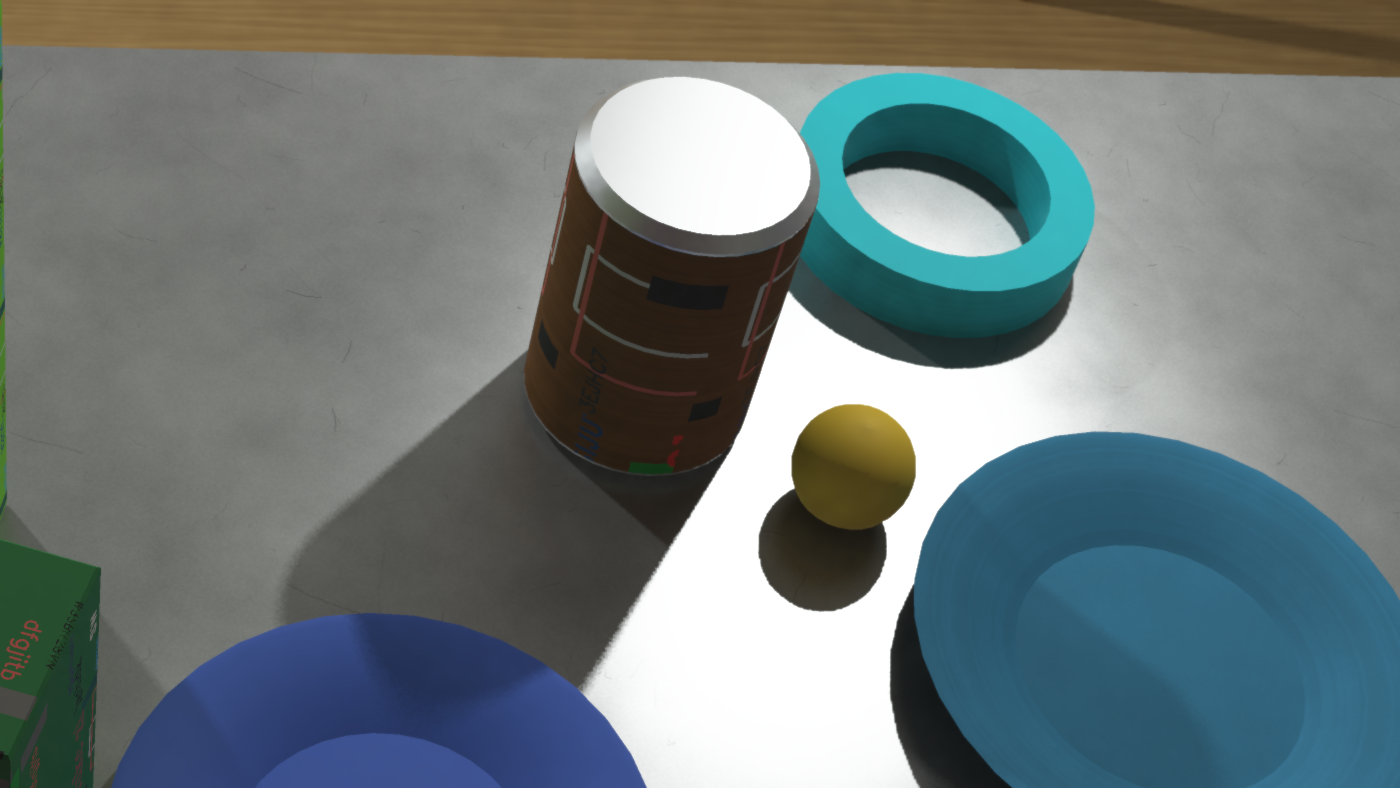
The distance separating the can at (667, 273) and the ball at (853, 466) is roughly 9.3 cm.
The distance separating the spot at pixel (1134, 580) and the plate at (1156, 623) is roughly 1.7 cm.
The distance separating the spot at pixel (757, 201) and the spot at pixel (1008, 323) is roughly 16.8 cm.
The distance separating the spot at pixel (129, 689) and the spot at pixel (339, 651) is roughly 6.0 cm.
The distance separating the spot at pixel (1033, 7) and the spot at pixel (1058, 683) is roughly 135.8 cm.
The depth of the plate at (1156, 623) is 79.3 cm.
